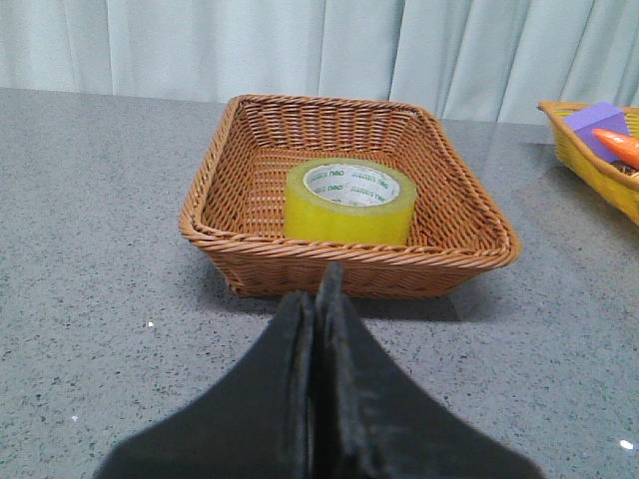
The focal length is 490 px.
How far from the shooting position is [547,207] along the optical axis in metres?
0.554

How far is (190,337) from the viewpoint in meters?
0.333

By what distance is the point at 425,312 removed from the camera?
0.375 metres

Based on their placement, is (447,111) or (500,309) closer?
(500,309)

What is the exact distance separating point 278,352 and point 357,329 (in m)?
0.018

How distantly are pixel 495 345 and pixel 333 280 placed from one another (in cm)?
27.1

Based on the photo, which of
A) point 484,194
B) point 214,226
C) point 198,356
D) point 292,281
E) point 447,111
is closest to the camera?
point 198,356

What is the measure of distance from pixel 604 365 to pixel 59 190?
19.65 inches

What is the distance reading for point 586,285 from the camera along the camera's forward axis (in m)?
0.425

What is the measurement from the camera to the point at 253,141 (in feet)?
1.937

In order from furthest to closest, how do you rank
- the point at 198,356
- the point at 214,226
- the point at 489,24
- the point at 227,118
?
the point at 489,24, the point at 227,118, the point at 214,226, the point at 198,356

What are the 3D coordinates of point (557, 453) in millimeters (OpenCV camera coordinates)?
(134, 134, 279)

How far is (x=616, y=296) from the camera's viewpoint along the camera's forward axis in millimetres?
415

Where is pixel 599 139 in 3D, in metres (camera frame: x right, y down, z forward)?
(0.325, -0.091, 0.575)

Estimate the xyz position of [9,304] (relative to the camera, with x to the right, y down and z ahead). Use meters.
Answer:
(-0.218, 0.061, 0.346)

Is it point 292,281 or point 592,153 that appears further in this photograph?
point 592,153

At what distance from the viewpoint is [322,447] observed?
0.082 metres

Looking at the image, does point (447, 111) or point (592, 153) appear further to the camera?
point (447, 111)

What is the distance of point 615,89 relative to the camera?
0.818m

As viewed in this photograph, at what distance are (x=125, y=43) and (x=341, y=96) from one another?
1.093ft

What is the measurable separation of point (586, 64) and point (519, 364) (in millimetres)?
632

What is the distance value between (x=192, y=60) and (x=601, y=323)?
2.094 ft

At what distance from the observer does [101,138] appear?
0.618 m
